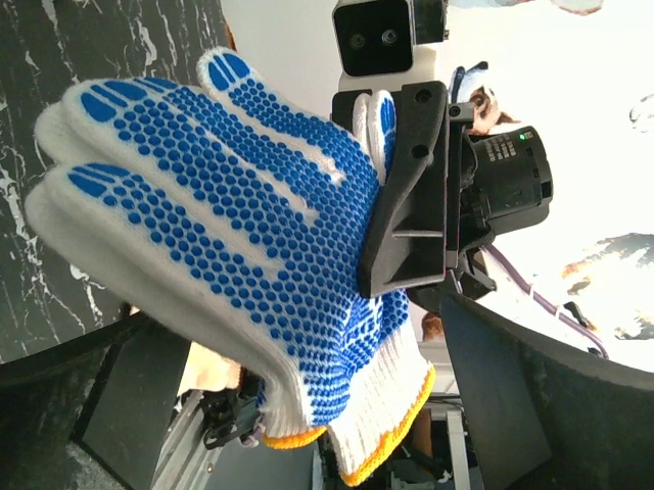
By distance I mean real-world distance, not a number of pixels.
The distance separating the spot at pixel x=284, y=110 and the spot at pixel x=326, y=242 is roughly 2.3 inches.
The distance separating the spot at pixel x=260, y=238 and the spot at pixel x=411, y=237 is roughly 3.6 inches.
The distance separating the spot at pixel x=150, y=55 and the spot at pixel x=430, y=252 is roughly 14.2 inches.
